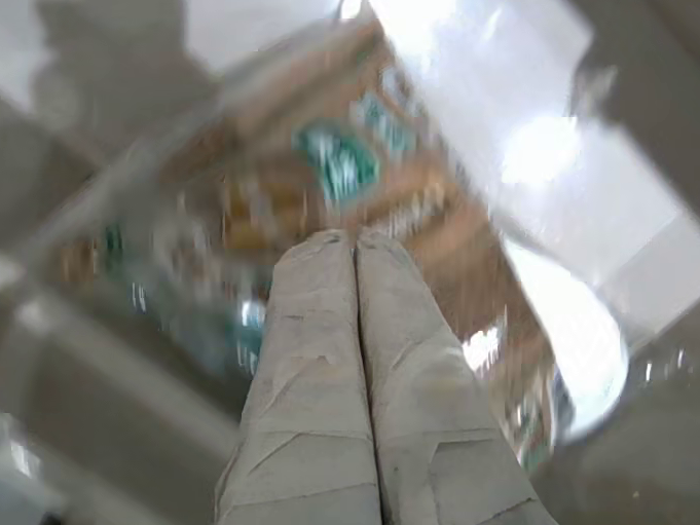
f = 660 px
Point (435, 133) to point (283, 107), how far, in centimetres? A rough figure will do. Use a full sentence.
Point (283, 107) lies at a distance from point (435, 133) of about 8 cm.
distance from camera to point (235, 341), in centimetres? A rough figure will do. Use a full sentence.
The distance between the lens and point (235, 341) is 28 cm.
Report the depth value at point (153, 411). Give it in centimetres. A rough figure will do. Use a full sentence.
Seen from the camera, point (153, 411) lies at a depth of 27 cm.
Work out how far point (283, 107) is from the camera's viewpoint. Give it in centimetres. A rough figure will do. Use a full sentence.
From the viewpoint of this photo, point (283, 107) is 30 cm away.
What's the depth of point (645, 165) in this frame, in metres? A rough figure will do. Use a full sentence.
From the viewpoint of this photo, point (645, 165) is 0.42 m away.
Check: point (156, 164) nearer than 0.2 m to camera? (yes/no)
No.
